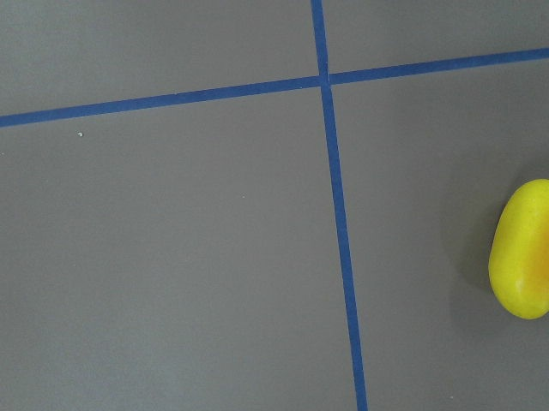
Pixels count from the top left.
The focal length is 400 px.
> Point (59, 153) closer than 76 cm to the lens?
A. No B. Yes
B.
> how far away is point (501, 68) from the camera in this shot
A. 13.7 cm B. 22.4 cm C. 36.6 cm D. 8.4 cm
C.
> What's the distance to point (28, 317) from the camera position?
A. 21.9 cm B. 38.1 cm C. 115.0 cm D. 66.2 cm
B.
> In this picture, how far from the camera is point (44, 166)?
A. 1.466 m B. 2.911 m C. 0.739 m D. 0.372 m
D.
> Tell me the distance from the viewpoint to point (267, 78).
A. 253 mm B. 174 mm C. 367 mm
C.
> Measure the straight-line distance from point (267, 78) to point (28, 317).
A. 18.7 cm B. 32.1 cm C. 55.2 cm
B.
